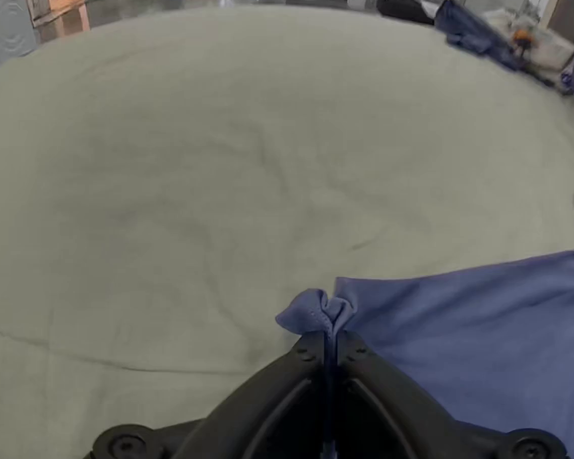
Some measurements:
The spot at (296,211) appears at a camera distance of 10 inches.
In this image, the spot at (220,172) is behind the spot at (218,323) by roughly 4 inches.
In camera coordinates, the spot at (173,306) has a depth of 8 inches.
